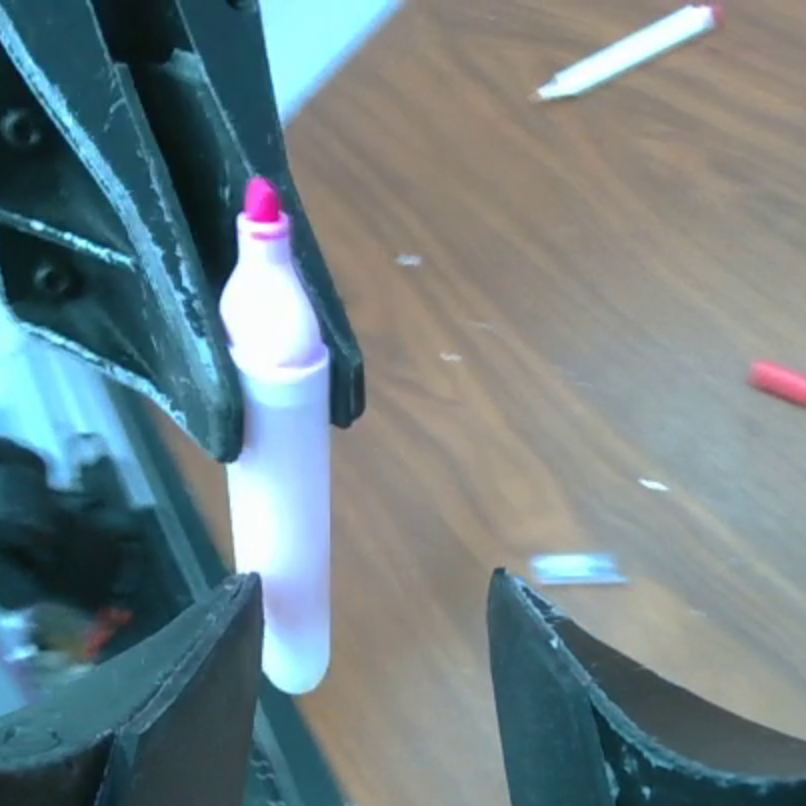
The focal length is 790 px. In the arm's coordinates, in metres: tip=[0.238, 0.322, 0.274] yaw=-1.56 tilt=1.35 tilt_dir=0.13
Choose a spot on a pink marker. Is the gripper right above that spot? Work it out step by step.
Pink marker: at (279, 479)
Where the gripper would land: (658, 746)
Gap right in the picture ≈ -0.003 m
Gap up in the picture ≈ 0.011 m
Picture right, in the arm's axes = (cos(yaw), sin(yaw)) = (cos(-1.56), sin(-1.56)) = (0.011, -1.000)
Picture up, in the arm's axes = (-sin(yaw), cos(yaw)) = (1.000, 0.011)
Move = gap right × picture right + gap up × picture up = -0.003 × (0.011, -1.000) + 0.011 × (1.000, 0.011) = (0.011, 0.003) m
Goal = tip + move = (0.238, 0.322) + (0.011, 0.003) = (0.249, 0.325) m
Length of the move = √(0.011² + 0.003²) = 0.011 m
Lined up (within 0.02 m)? 0.011 < 0.02, so yes
